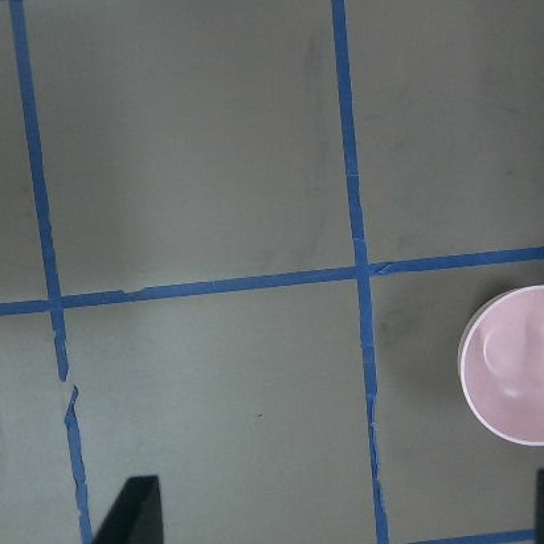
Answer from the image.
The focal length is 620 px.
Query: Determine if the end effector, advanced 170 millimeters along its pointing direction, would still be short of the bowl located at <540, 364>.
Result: yes
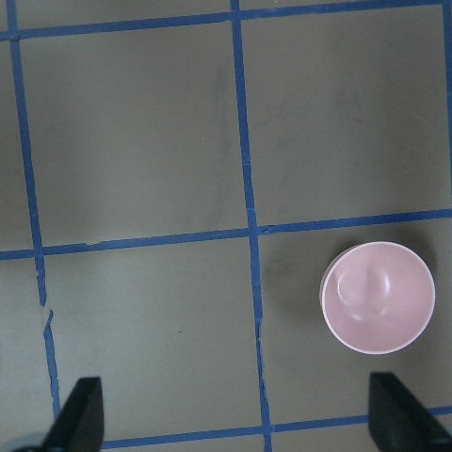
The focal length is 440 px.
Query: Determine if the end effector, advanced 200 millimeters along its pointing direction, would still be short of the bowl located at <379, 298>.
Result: yes
